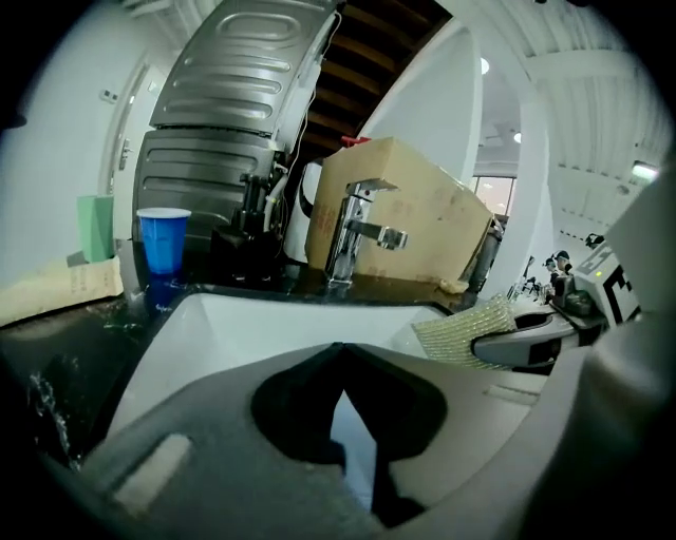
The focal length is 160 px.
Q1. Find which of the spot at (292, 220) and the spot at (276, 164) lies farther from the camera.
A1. spot at (292, 220)

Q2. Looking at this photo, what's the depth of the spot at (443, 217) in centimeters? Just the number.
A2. 36.7

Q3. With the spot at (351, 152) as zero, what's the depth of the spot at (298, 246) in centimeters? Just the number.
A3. 74.3

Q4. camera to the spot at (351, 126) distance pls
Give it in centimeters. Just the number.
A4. 147.2

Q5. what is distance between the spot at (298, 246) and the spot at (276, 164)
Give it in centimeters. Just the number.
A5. 71.9

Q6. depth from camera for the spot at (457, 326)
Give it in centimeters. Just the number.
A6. 14.4

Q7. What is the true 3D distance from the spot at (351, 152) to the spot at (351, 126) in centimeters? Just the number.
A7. 167.9

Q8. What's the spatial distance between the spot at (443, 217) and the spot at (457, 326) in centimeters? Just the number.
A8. 32.7

